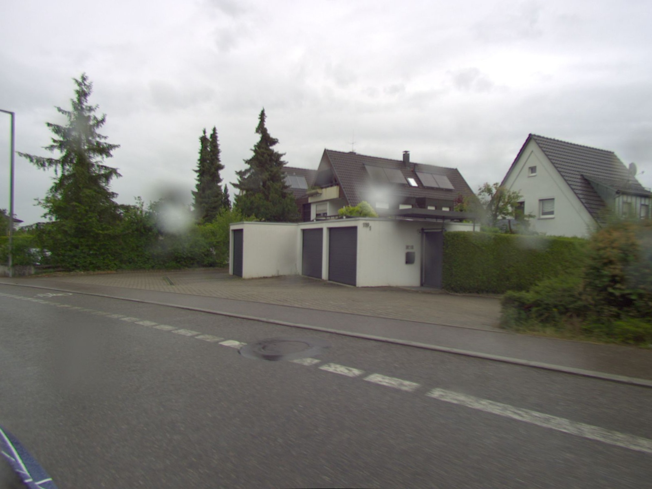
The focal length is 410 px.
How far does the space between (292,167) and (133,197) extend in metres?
25.0

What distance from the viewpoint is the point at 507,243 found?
14.7 meters

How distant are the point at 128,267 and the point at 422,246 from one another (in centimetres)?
1633

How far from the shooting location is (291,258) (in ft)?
64.0

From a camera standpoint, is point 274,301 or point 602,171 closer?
point 274,301

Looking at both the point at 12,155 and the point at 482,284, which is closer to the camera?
the point at 482,284

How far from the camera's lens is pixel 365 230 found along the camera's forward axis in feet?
47.3

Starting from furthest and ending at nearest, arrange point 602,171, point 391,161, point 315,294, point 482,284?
point 391,161, point 602,171, point 482,284, point 315,294

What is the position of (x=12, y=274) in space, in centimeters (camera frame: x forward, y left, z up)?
(2107, 1601, -150)

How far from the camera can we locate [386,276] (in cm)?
1483

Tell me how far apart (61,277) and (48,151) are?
22.5 feet

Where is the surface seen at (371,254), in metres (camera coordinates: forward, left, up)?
(14.52, -1.62, -0.34)

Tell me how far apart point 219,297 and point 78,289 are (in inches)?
267

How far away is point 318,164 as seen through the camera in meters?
37.6

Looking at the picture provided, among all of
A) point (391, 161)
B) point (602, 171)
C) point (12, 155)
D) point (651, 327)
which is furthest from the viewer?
point (391, 161)

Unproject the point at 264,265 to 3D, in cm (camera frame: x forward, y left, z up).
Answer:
(1892, 284, -96)

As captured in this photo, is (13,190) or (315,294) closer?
(315,294)

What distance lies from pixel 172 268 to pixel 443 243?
15.9 meters

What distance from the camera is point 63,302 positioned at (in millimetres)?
11303

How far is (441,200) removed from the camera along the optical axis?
36990mm

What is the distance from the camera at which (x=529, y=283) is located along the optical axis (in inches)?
602

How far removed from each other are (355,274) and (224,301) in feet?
19.1

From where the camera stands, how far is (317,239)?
705 inches
